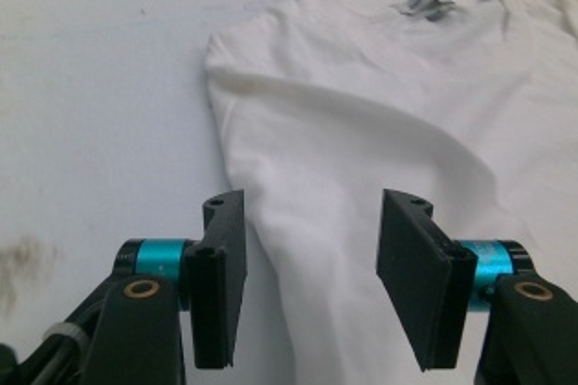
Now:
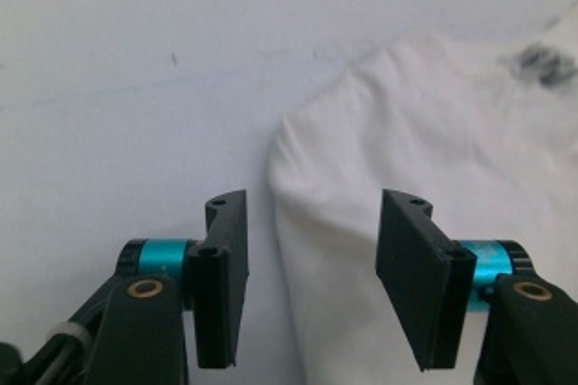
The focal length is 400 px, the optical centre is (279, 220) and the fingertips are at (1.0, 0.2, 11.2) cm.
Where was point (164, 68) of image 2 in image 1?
[136, 16]
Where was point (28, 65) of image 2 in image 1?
[47, 16]
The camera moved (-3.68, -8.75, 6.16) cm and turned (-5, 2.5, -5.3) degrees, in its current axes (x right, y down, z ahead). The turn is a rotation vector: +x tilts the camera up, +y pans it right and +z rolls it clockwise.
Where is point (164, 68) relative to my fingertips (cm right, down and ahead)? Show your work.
Match in image 1: (136, 16)
Lens distortion: small
Without the rotation = (136, 16) rotated by (5, -2.5, 5.3) degrees = (130, -48)
Parallax in y = -48 − 68 = -116 px
Pixels from centre = -48 − 220 = -268 px
Depth = (focal length × move down − pixels from centre × move ahead) ÷ parallax = (400 × (-8.75) − (-268) × 6.16) ÷ (-116) = (-3500 − (-1650.88)) ÷ (-116) = -1849.12 ÷ (-116) = 15.9 cm
Right of the camera = (x − centre x) × depth ÷ focal length = (164 − 279) × 15.9 ÷ 400 = -4.6 cm
Down from the camera = (y − centre y) × depth ÷ focal length = (68 − 220) × 15.9 ÷ 400 = -6.0 cm
Offset = (right, down, depth) − fingertips = (-4.6, -6.0, 15.9) − (1.0, 0.2, 11.2) = (-5.6, -6.2, 4.7) cm
Is that point where the fingertips would close? no
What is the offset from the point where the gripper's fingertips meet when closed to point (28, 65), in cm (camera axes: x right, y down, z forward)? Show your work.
Match in image 1: (47, 16)
Lens distortion: small
Without the rotation = (47, 16) rotated by (5, -2.5, 5.3) degrees = (33, -60)
Parallax in y = -60 − 65 = -125 px
Pixels from centre = -60 − 220 = -280 px
Depth = (focal length × move down − pixels from centre × move ahead) ÷ parallax = (400 × (-8.75) − (-280) × 6.16) ÷ (-125) = (-3500 − (-1724.8)) ÷ (-125) = -1775.2 ÷ (-125) = 14.2 cm
Right of the camera = (x − centre x) × depth ÷ focal length = (28 − 279) × 14.2 ÷ 400 = -8.9 cm
Down from the camera = (y − centre y) × depth ÷ focal length = (65 − 220) × 14.2 ÷ 400 = -5.5 cm
Offset = (right, down, depth) − fingertips = (-8.9, -5.5, 14.2) − (1.0, 0.2, 11.2) = (-9.9, -5.7, 3.0) cm
Is that point where the fingertips would close? no
